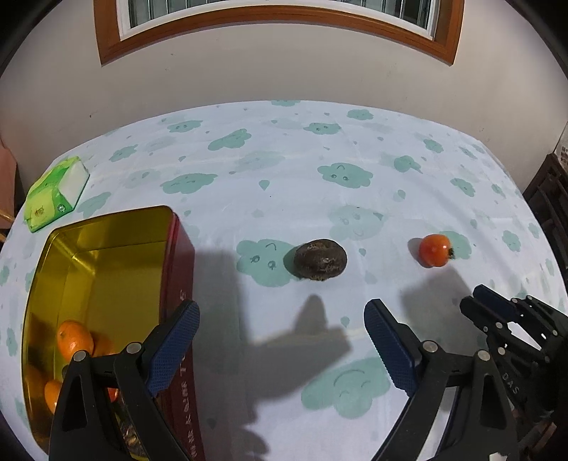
<question>Camera-to-counter @ (284, 170) range? Report lengths in m.</question>
<answer>0.252 m</answer>
<question>Check which of the spot at pixel (271, 195) and the tin @ (106, 227) is farther from the camera.</question>
<answer>the spot at pixel (271, 195)</answer>
<question>From where this photo was taken, how far away is the spot at pixel (294, 158)? Report lengths in m.</question>
<answer>0.268 m</answer>
